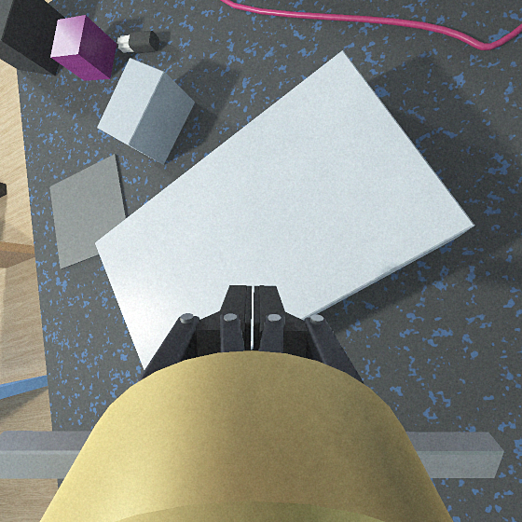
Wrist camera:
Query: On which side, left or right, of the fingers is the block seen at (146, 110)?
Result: Left.
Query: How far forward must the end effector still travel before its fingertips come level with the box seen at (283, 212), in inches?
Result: 2.4 in.
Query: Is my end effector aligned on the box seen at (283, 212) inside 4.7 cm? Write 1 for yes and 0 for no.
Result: 1
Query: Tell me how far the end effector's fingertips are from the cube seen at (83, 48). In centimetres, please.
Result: 29.8 cm.
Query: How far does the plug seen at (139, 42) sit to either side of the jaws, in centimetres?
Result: Left by 10.4 cm.
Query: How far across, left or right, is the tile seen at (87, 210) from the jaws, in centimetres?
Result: Left by 16.3 cm.
